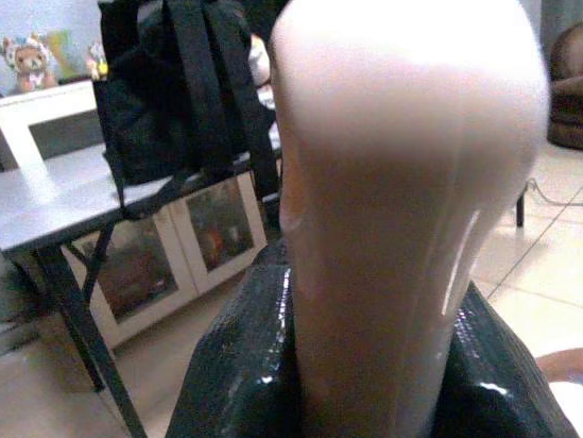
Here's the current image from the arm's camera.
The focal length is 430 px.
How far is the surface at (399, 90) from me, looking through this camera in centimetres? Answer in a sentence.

The estimated depth of the surface at (399, 90) from the camera is 5.4 cm.

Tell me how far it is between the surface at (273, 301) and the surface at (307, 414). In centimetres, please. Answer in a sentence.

The actual distance between the surface at (273, 301) and the surface at (307, 414) is close to 1.7 cm.

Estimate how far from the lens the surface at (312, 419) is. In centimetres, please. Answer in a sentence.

The surface at (312, 419) sits 6.0 cm from the camera.

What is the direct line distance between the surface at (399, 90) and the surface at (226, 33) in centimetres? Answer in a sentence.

A string stretched from the surface at (399, 90) to the surface at (226, 33) would measure 70.2 cm.

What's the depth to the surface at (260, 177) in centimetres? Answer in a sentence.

The z-distance from the camera to the surface at (260, 177) is 75.9 cm.

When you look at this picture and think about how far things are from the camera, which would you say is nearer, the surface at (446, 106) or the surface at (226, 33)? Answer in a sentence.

Between the surface at (446, 106) and the surface at (226, 33), the one closer to the camera is the surface at (446, 106).

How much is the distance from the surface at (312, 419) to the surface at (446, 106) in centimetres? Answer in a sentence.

The 3D distance between the surface at (312, 419) and the surface at (446, 106) comes to 4.6 cm.

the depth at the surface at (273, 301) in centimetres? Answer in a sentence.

The surface at (273, 301) sits 6.6 cm from the camera.

